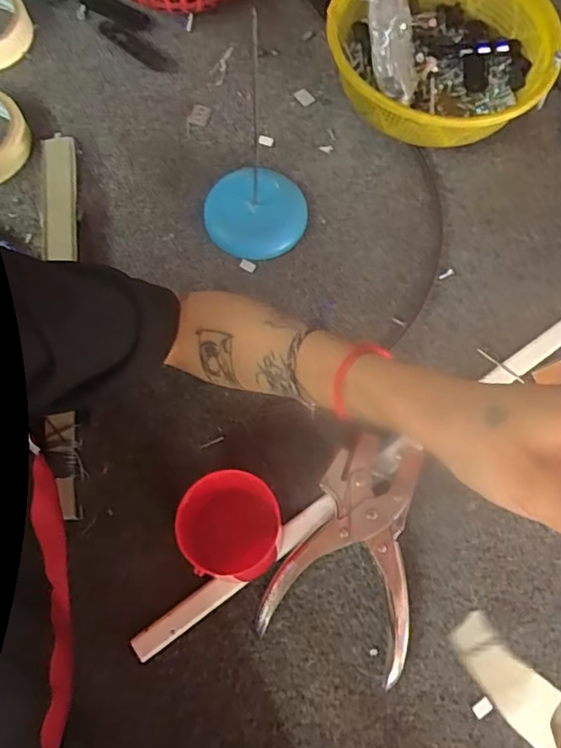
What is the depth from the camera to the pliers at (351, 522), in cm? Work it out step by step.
Edges: (339, 451), (261, 636)
Actual span across the line of sight ~ 13.9 cm
Span in pixels = sqrt((339 - 261)**2 + (636 - 451)**2) = 201 px
Focal length ~ 570 px
Depth = focal length * actual span / span in pixels = 570 * 13.9 / 201 = 39.4 cm
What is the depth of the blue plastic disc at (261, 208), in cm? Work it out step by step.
Edges: (203, 214), (308, 214)
Actual span across the line of sight ~ 8.8 cm
Span in pixels = 308 - 203 = 105 px
Depth = focal length * actual span / span in pixels = 570 * 8.8 / 105 = 47.8 cm
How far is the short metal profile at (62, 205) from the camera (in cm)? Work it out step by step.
Edges: (59, 135), (59, 260)
Actual span across the line of sight ~ 10.2 cm
Span in pixels = 260 - 135 = 125 px
Depth = focal length * actual span / span in pixels = 570 * 10.2 / 125 = 46.5 cm
